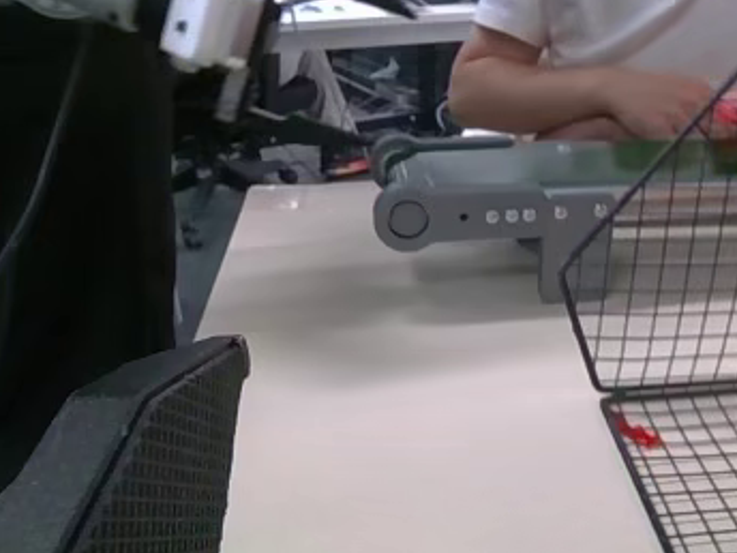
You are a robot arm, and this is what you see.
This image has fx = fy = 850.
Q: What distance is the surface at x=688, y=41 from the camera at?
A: Somewhere near 85.1 cm.
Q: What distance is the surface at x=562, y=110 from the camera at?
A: Somewhere near 87.1 cm.
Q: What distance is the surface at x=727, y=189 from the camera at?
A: Somewhere near 49.5 cm.
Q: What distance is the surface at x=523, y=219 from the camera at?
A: Somewhere near 49.5 cm.
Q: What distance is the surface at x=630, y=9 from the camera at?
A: Somewhere near 86.3 cm.
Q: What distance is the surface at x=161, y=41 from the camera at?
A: Somewhere near 45.6 cm.
